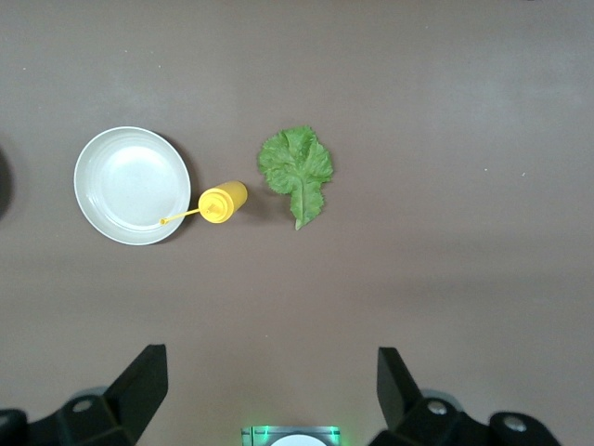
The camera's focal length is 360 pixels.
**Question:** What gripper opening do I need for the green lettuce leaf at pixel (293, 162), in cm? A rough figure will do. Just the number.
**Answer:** 11

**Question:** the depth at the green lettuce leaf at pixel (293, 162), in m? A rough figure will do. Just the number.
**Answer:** 0.59

